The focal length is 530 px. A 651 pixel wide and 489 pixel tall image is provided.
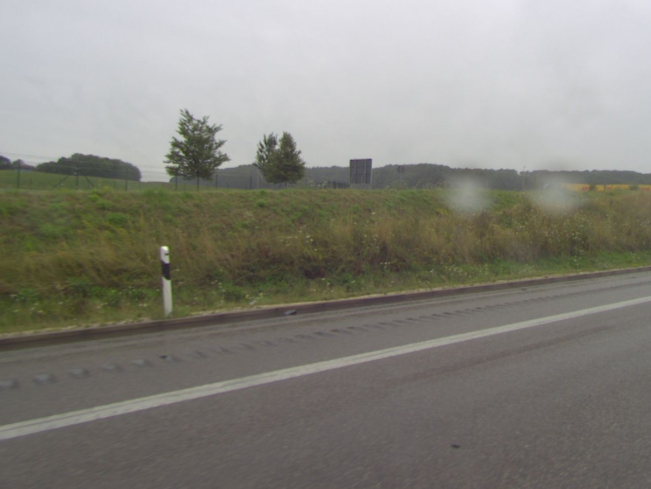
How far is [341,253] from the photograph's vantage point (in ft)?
46.5

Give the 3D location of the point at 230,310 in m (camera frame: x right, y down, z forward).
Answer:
(-1.52, 1.02, 8.80)

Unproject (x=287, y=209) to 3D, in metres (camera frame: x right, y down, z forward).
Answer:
(-1.08, -0.97, 15.55)

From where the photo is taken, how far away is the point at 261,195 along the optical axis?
15.7m

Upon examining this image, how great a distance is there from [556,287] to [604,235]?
41.9ft

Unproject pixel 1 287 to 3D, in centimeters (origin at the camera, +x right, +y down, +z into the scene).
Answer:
(-547, 68, 947)

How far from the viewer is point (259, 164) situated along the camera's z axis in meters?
51.2

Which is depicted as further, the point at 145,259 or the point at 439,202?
the point at 439,202

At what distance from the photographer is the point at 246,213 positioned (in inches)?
563

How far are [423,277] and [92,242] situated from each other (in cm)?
843

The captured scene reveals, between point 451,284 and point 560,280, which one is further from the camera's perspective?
point 560,280

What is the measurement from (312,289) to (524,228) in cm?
1015

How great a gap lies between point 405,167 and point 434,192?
30.8 meters

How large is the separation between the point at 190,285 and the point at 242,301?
1275mm

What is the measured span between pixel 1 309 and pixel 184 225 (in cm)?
458

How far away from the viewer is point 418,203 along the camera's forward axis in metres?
19.6

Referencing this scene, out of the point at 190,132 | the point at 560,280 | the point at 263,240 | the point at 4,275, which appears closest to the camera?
the point at 4,275

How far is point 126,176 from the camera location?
90.4 feet

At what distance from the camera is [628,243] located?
24.1 m

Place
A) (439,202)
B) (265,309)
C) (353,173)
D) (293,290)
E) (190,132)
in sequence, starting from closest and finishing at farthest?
(265,309) < (293,290) < (439,202) < (190,132) < (353,173)

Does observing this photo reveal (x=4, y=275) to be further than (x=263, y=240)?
No

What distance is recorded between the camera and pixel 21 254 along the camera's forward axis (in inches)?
404

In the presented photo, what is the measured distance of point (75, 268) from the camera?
10346 millimetres
